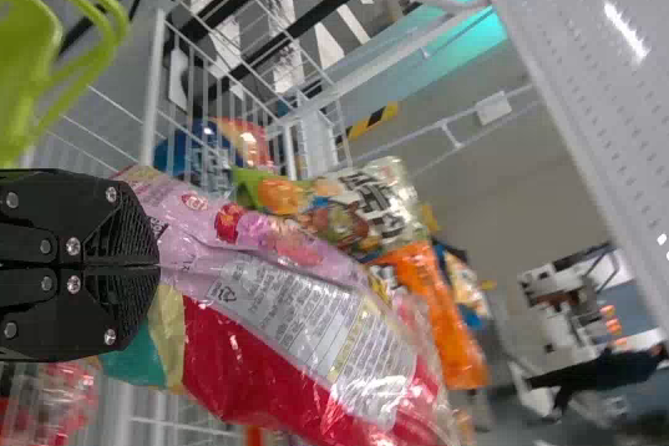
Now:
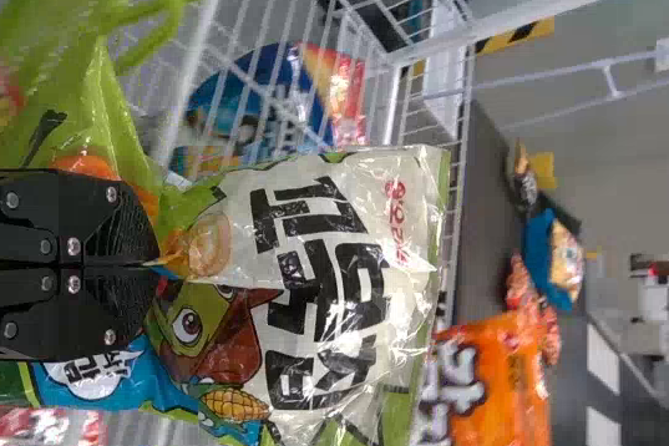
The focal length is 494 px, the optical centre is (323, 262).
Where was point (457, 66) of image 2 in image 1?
[331, 153]
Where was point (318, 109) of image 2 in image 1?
[238, 158]
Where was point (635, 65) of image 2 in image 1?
[465, 121]
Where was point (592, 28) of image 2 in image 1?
[427, 104]
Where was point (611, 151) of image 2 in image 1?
[470, 190]
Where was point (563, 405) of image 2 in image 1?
[514, 444]
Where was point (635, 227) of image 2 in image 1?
[511, 249]
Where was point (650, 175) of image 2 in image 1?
[505, 202]
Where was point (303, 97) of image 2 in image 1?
[225, 152]
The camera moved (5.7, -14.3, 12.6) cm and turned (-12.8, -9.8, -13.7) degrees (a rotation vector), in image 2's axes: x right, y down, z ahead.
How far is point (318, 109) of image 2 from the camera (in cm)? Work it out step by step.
Match in image 1: (238, 158)
Lens distortion: small
Without the rotation = (238, 158) rotated by (12.8, 9.8, 13.7) degrees = (362, 29)
Parallax in y = 29 - 109 = -80 px
Pixels from centre = 29 - 262 = -233 px
Depth = (focal length · move down - pixels from centre · move ahead) / parallax = (494 · (-14.3) - (-233) · 12.6) / (-80) = (-7064.2 - (-2935.8)) / (-80) = -4128.4 / (-80) = 51.6 cm
